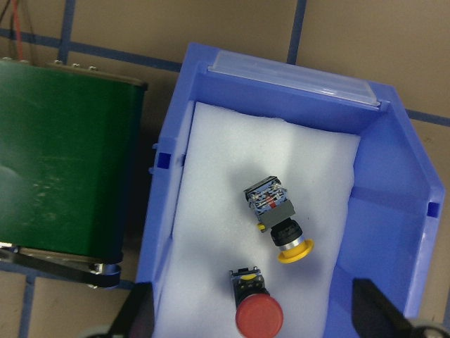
in-hand camera vertical offset from the tool axis to the red-capped button at [260, 313]: down 2.6 inches
the red-capped button at [260, 313] lateral offset from the jaws: right 0.6 inches
viewer distance to the red-capped button at [260, 313]: 10.1 inches
